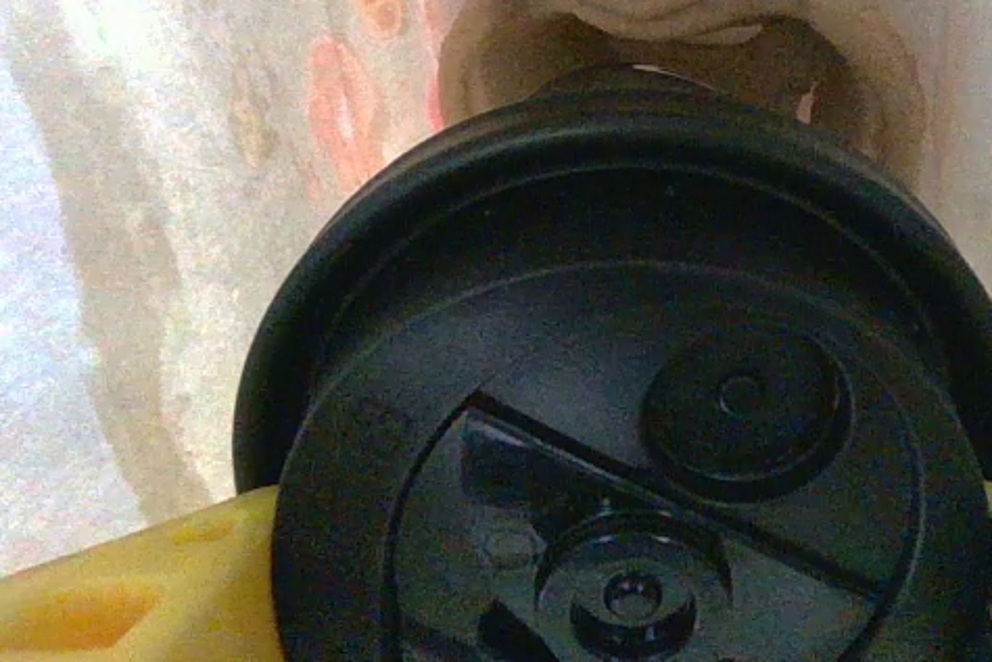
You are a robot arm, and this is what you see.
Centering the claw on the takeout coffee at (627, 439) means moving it 0.0 centimetres left and 1.8 centimetres up.
